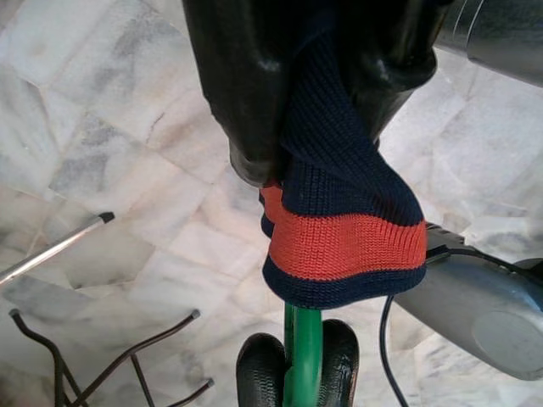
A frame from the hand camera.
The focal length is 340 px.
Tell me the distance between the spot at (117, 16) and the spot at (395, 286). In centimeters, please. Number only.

86.4

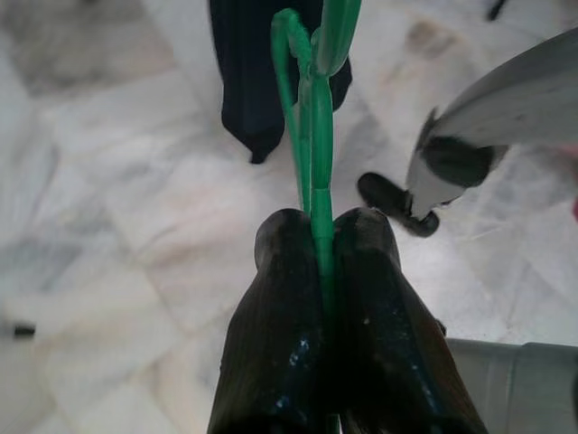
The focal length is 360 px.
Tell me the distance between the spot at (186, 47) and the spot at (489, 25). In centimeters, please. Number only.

73.6

